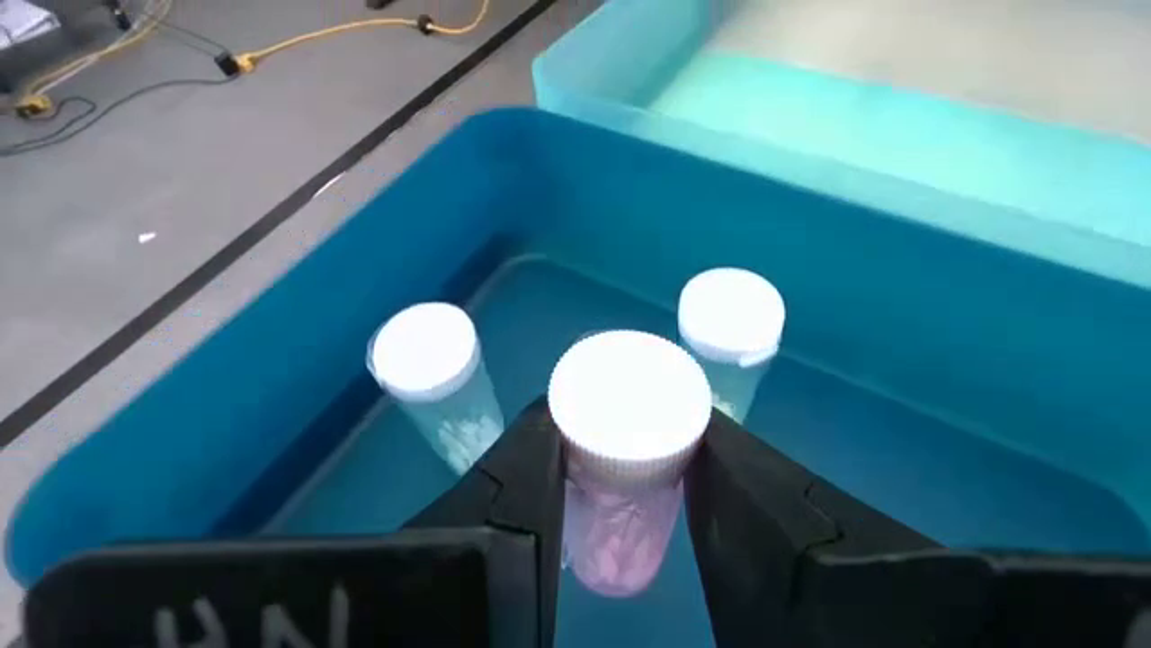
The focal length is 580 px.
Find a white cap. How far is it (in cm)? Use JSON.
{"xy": [732, 312], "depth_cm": 14.7}
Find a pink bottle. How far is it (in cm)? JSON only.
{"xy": [630, 393], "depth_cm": 9.4}
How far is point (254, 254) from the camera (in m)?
1.571
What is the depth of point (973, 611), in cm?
3.7
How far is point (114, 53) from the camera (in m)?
2.363
